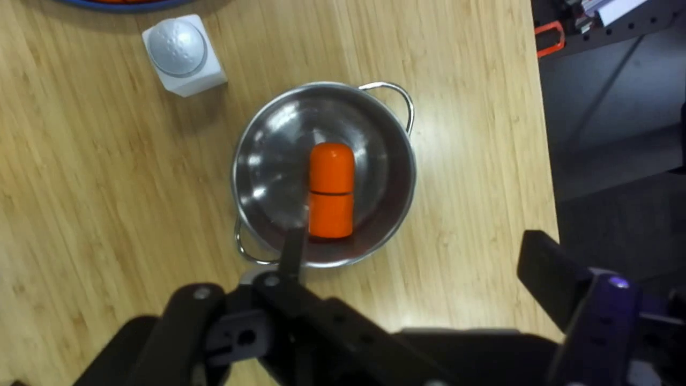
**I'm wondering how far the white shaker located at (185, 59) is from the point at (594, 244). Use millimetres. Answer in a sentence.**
The vector from the point at (594, 244) to the white shaker located at (185, 59) has a length of 1413 mm.

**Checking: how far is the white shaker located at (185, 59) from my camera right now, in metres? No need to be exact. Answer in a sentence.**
The white shaker located at (185, 59) is at a depth of 0.22 m.

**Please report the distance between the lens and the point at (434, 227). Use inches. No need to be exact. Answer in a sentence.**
In camera coordinates, the point at (434, 227) has a depth of 13 in.

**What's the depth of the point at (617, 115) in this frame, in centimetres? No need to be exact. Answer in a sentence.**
The z-distance from the camera to the point at (617, 115) is 44 cm.

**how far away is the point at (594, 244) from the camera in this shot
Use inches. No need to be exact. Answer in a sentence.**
From where the picture was taken, the point at (594, 244) is about 50 in away.

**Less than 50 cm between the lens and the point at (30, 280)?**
yes

